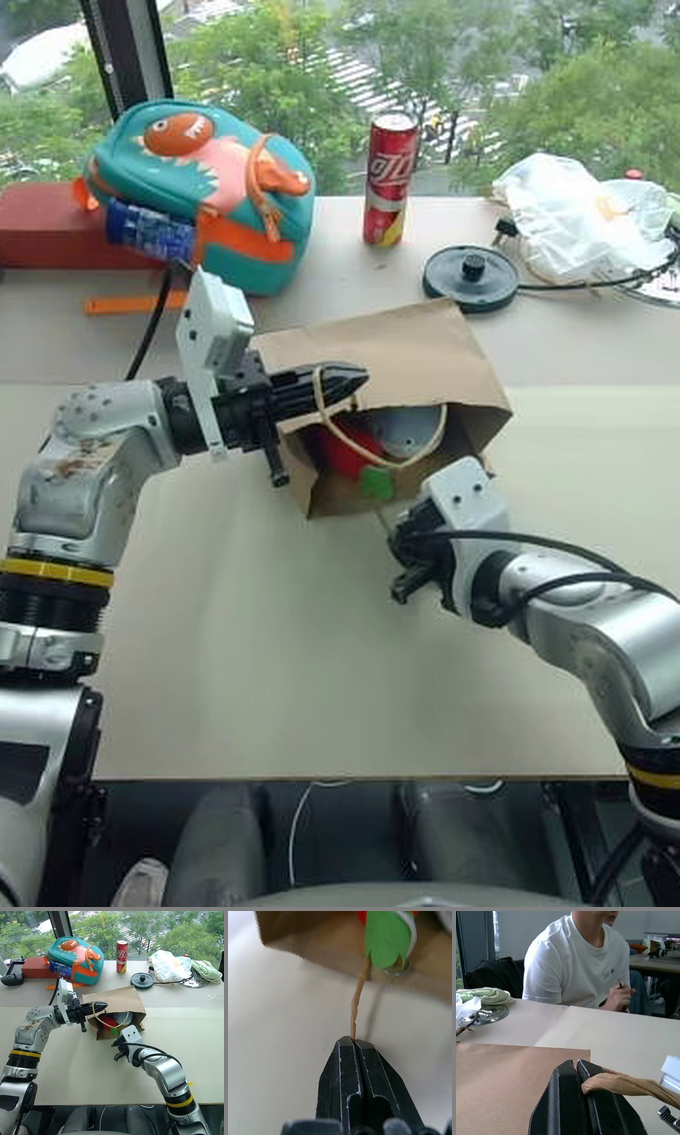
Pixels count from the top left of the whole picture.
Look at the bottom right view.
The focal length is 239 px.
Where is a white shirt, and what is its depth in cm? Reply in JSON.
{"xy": [575, 959], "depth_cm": 80.5}
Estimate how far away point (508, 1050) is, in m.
0.20
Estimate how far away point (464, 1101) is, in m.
0.16
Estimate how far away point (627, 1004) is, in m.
0.78
